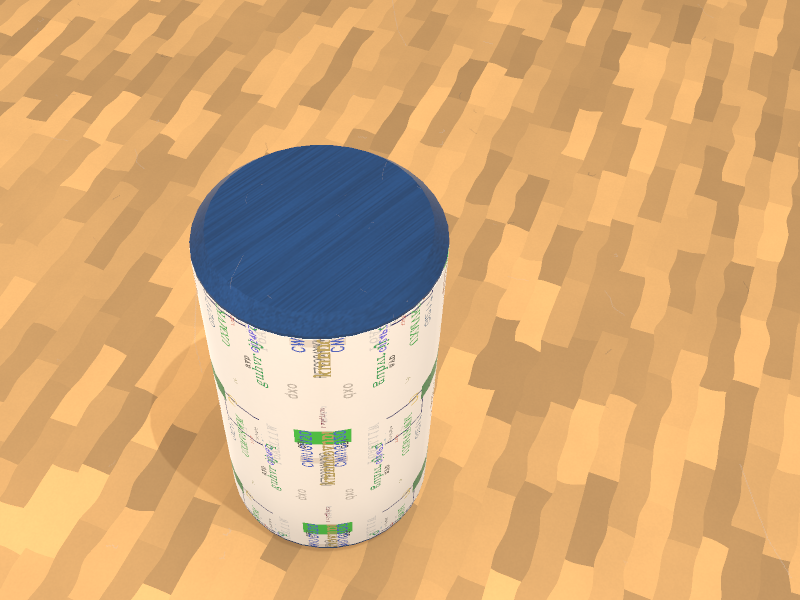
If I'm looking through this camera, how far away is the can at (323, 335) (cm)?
22.9

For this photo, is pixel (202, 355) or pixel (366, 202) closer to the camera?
pixel (366, 202)

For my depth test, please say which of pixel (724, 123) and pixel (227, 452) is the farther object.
pixel (724, 123)

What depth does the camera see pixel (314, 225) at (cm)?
24.5

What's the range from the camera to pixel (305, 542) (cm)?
31.5

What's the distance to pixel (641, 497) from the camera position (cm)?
33.7

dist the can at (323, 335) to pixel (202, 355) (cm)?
15.1

